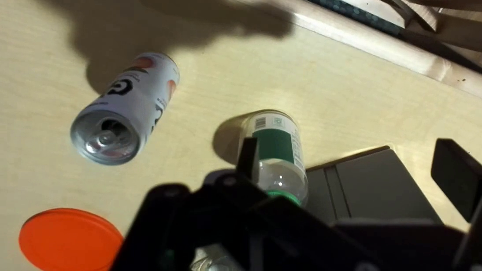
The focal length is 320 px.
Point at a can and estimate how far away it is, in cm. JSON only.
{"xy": [112, 127], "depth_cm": 26.7}
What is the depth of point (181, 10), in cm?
36.3
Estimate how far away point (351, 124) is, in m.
0.452
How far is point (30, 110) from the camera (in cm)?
40.8
